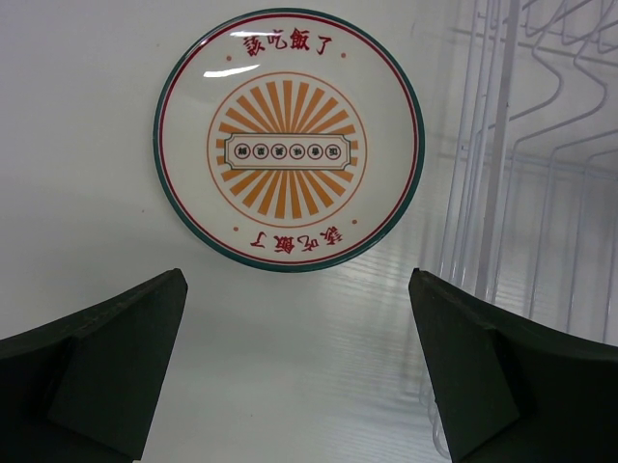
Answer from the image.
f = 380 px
How far must the jaws travel forward to reach the level of the plate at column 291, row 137? Give it in centimeters. Answer in JSON.
Answer: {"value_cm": 16.3}
How far do I need to slide sideways to line up with the plate? Give it in centimeters. Answer in JSON. Positive means left.
Answer: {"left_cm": 0.9}
